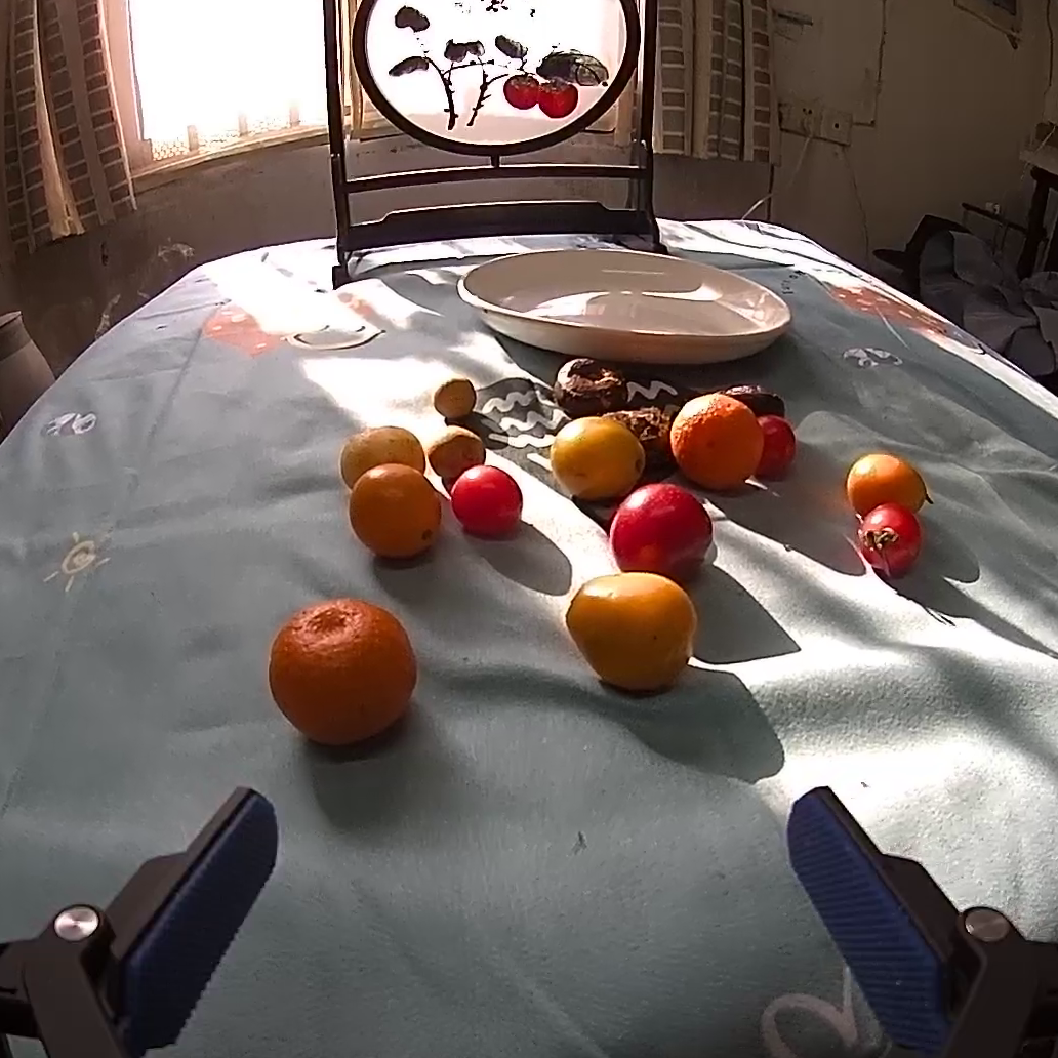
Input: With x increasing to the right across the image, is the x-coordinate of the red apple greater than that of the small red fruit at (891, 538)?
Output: No
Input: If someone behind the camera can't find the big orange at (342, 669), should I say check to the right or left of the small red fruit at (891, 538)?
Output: Left
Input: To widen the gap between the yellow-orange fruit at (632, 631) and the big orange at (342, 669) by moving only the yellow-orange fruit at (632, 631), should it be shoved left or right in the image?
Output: Right
